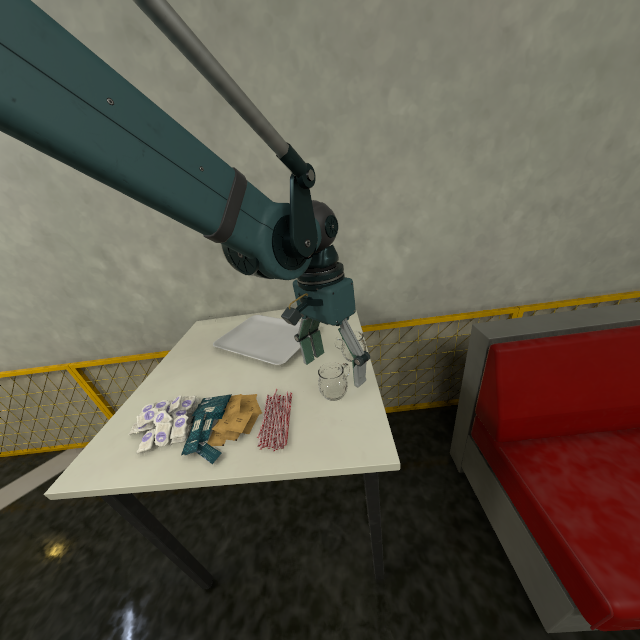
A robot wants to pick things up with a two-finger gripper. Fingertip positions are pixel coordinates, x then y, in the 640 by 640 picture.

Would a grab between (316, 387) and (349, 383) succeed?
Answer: Yes

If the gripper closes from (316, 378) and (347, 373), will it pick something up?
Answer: No

